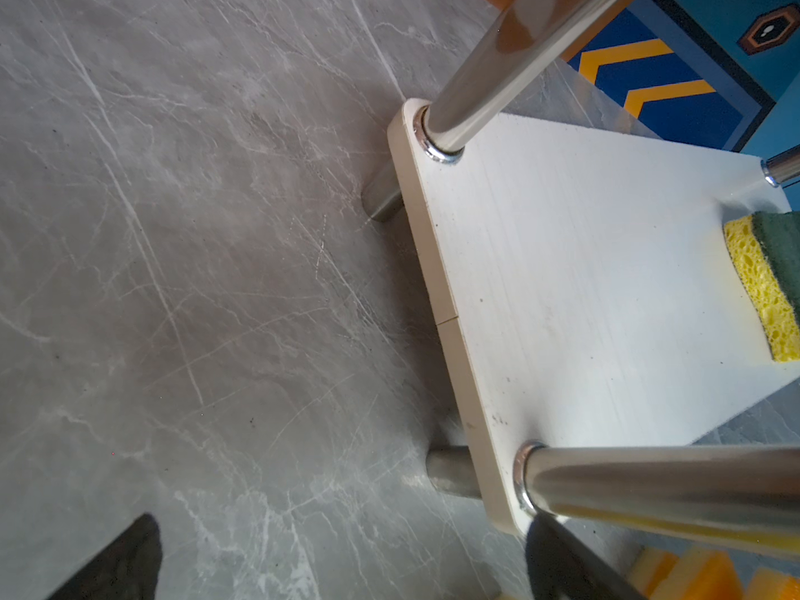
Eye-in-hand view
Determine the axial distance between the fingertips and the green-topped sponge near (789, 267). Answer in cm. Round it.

22 cm

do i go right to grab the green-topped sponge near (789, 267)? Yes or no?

yes

